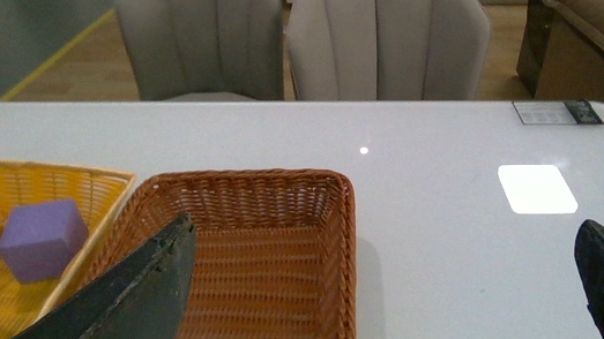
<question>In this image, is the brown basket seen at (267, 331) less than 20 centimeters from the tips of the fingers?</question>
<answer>No.</answer>
